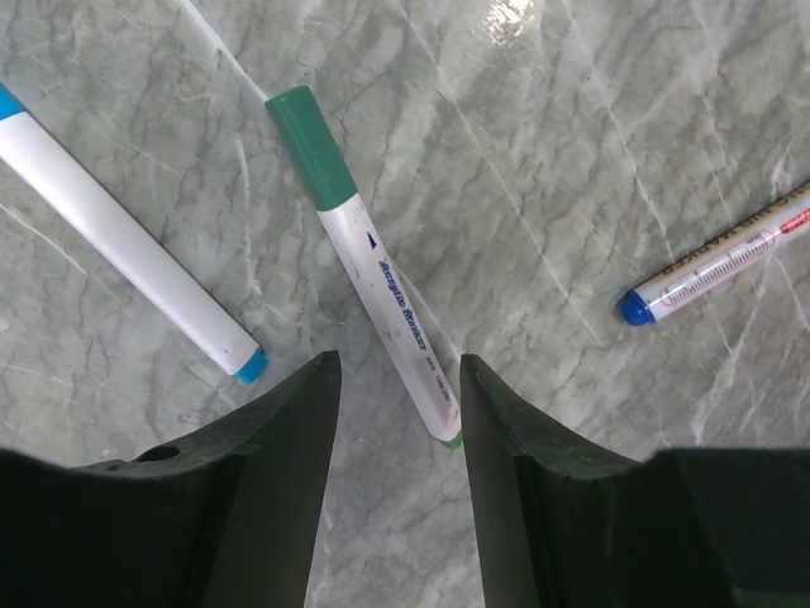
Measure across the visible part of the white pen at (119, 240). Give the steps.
Physical size ≈ 1.2 cm
Opposite edges: (104, 256), (137, 223)
Size in the image = √((137 - 104)² + (256 - 223)²) = 47 px
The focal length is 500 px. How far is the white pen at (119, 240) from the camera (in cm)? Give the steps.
Depth = focal length × physical size / size in the image = 500 × 1.2 / 47 = 12.8 cm
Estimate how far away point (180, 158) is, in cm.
13.4
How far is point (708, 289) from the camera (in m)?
0.15
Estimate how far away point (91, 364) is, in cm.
16.1
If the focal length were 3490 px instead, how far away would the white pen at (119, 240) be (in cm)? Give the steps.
Depth = focal length × physical size / size in the image = 3490 × 1.2 / 47 = 89.1 cm
